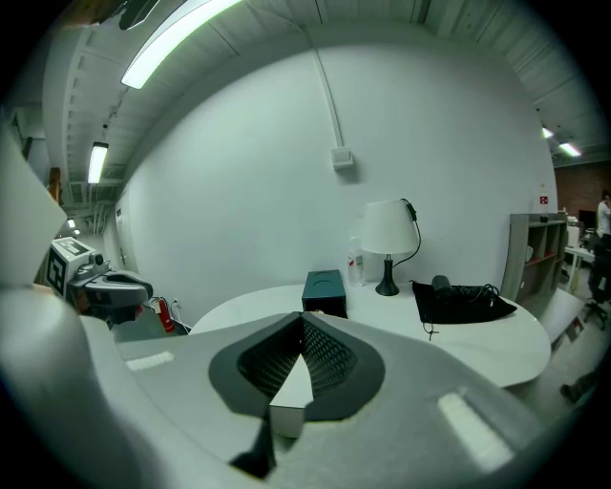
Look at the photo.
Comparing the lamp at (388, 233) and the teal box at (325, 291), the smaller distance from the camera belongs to the lamp.
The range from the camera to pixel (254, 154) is 69.3 cm.
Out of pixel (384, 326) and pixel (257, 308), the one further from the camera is pixel (257, 308).
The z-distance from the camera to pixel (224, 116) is 70.6 cm.
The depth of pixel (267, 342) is 6.4 cm.
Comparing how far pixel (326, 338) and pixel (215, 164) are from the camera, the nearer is pixel (326, 338).
